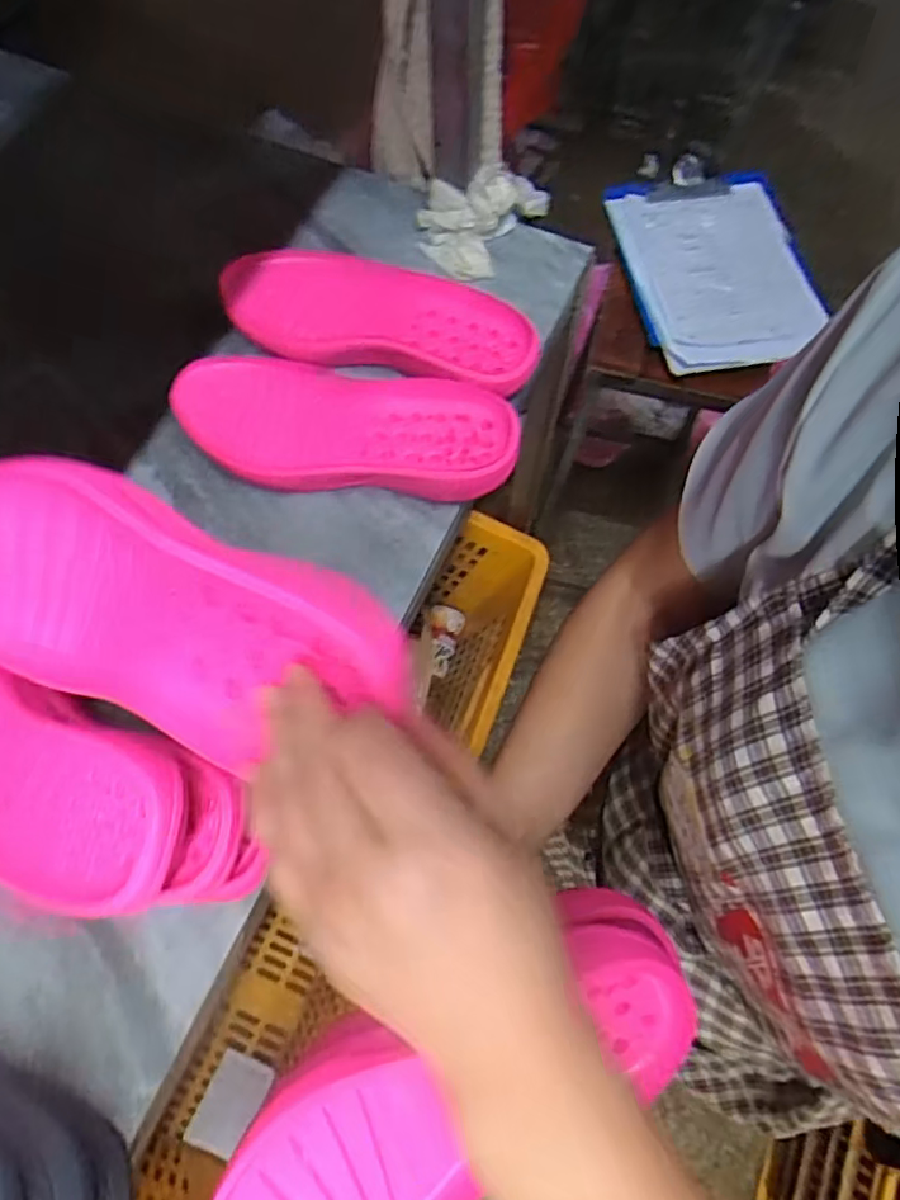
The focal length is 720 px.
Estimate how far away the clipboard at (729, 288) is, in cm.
87.6
